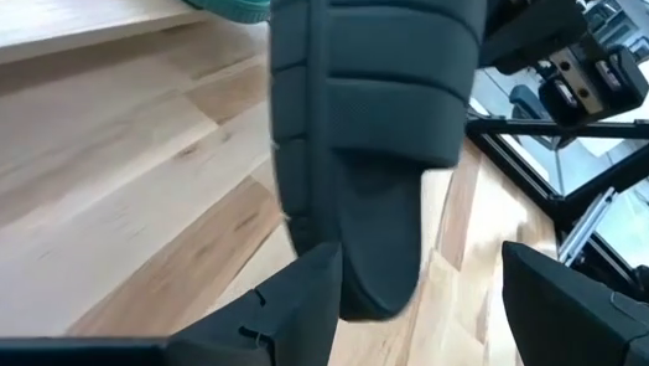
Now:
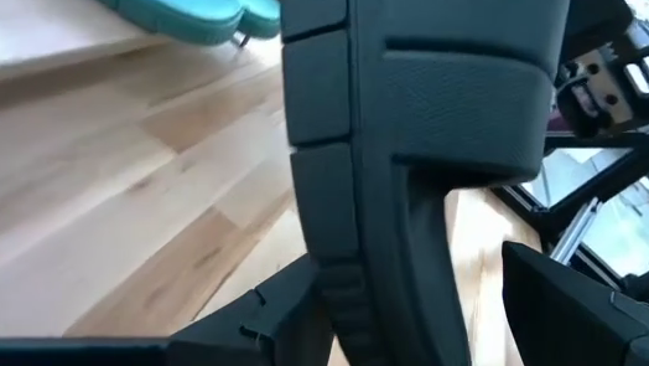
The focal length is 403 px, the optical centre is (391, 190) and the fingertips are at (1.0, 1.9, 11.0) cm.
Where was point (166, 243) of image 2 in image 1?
[211, 206]
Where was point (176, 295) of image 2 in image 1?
[220, 254]
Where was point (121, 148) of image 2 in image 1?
[171, 116]
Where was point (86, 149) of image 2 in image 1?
[141, 115]
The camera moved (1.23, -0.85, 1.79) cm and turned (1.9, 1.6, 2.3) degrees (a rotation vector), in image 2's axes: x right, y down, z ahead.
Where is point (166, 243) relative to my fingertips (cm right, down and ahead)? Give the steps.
Match in image 1: (211, 206)
Lens distortion: small
Without the rotation = (211, 206) rotated by (-1.9, -1.6, -2.3) degrees = (198, 227)
Disparity in x = 198 - 166 = 32 px
Pixels from centre = 198 - 391 = -193 px
Depth = (focal length · move right - pixels from centre · move ahead) / disparity = (403 · 1.23 - (-193) · 1.79) / 32 = (495.69 - (-345.47)) / 32 = 841.16 / 32 = 26.3 cm
Right of the camera ≈ -14.9 cm
Down from the camera ≈ 3.5 cm
From the fingertips = (right, down, depth) - fingertips = (-14.9, 3.5, 26.3) - (1.0, 1.9, 11.0) = (-15.9, 1.6, 15.3) cm
Would closing now pinch that exact spot? no
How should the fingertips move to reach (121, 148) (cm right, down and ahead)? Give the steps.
Match in image 1: (171, 116)
Lens distortion: small
Without the rotation = (171, 116) rotated by (-1.9, -1.6, -2.3) degrees = (155, 138)
Disparity in x = 155 - 121 = 34 px
Pixels from centre = 155 - 391 = -236 px
Depth = (focal length · move right - pixels from centre · move ahead) / disparity = (403 · 1.23 - (-236) · 1.79) / 34 = (495.69 - (-422.44)) / 34 = 918.13 / 34 = 27.0 cm
Right of the camera ≈ -18.3 cm
Down from the camera ≈ -2.9 cm
From the fingertips = (right, down, depth) - fingertips = (-18.3, -2.9, 27.0) - (1.0, 1.9, 11.0) = (-19.3, -4.8, 16.0) cm
Would closing now pinch that exact spot? no
